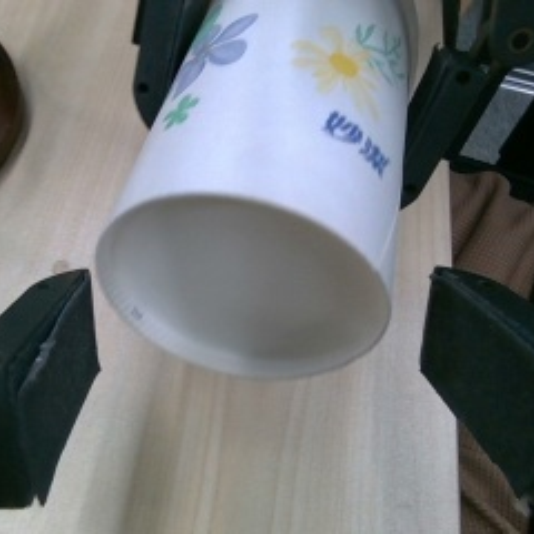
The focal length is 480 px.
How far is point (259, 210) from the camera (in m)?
0.070
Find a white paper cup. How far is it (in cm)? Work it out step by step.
Pixel: (243, 250)
Edge pixels: (132, 172), (398, 194)
Span in pixels = √((398 - 132)² + (194 - 172)²) = 267 px
Actual span ≈ 4.6 cm
Distance = focal length · actual span / span in pixels = 480 · 4.6 / 267 = 8.3 cm
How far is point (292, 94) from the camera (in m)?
0.079
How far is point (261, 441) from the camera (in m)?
0.159
